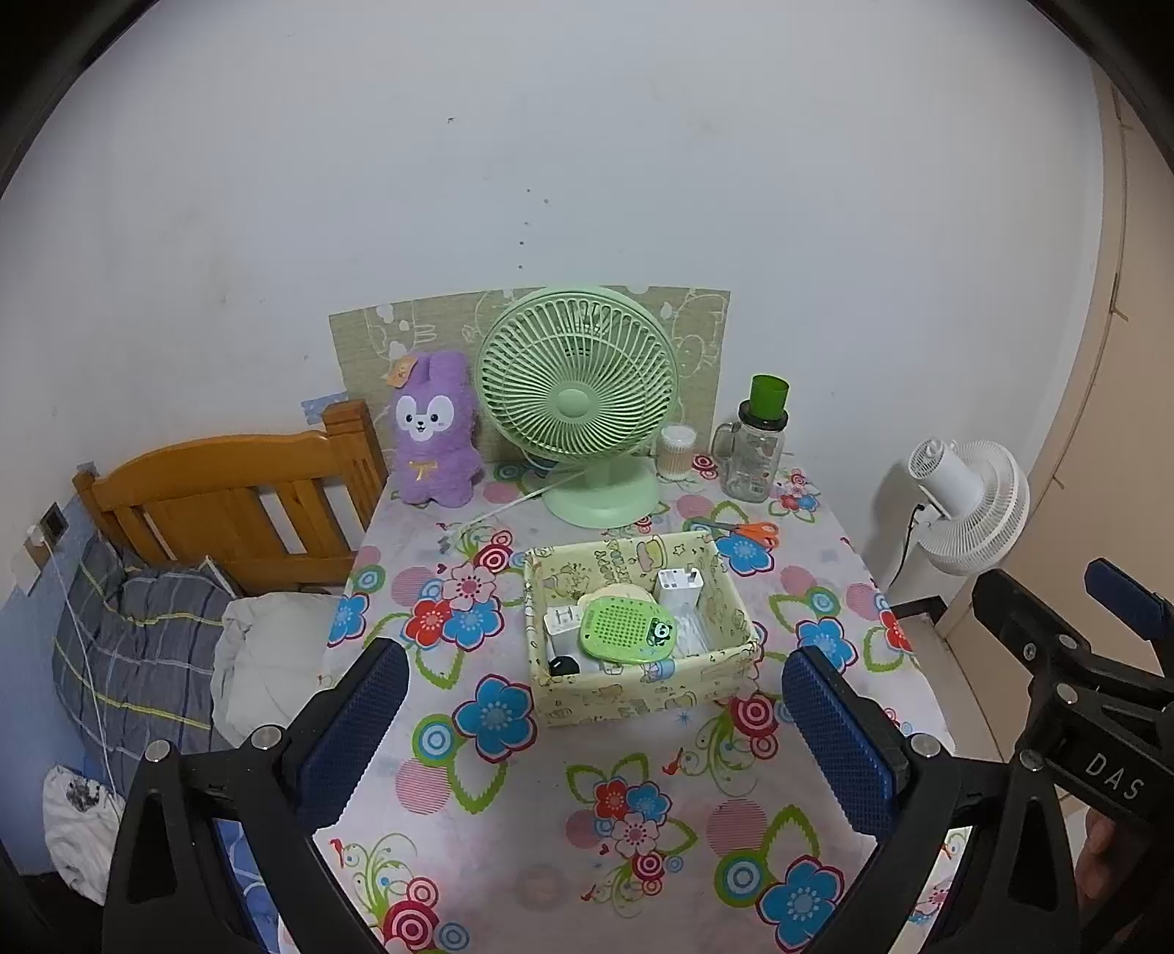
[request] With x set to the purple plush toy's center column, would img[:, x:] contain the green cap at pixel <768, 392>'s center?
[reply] yes
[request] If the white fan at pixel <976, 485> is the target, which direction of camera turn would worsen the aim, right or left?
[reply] left
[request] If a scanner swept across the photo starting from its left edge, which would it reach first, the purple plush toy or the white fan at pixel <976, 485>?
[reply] the purple plush toy
